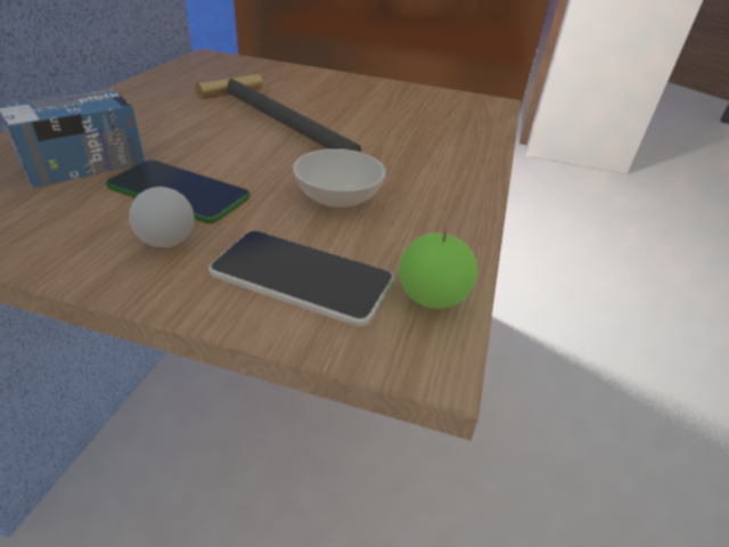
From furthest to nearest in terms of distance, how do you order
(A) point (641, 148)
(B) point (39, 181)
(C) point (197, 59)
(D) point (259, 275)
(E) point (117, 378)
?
(A) point (641, 148) → (E) point (117, 378) → (C) point (197, 59) → (B) point (39, 181) → (D) point (259, 275)

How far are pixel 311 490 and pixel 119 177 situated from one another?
27.62 inches

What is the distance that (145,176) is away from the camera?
0.570 meters

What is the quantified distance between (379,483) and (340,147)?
68.9cm

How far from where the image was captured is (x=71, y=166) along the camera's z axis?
55.9 cm

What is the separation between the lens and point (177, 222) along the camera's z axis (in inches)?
17.71

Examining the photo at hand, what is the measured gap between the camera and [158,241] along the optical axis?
1.482 feet

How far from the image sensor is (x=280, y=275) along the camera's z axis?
0.444m

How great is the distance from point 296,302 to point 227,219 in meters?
0.159

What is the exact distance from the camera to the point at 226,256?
460 millimetres

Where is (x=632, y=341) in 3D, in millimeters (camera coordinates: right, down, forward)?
(751, 190, 1380)

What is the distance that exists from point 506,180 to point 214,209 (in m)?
0.368

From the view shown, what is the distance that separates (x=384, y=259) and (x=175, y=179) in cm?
26.7

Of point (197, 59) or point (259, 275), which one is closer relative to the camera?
point (259, 275)

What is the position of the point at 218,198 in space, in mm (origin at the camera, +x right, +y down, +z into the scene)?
(-161, -82, 541)

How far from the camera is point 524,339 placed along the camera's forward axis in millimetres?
1357

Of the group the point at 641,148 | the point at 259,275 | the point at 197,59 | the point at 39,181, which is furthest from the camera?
the point at 641,148

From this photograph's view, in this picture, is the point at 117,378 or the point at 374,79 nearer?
the point at 374,79

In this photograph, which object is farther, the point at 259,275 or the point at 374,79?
the point at 374,79

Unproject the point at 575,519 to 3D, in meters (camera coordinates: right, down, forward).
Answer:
(0.415, 0.482, 0.968)

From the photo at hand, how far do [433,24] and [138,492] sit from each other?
3.644ft

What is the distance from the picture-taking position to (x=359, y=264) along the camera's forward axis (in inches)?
18.28

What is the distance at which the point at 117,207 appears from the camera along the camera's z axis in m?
0.528
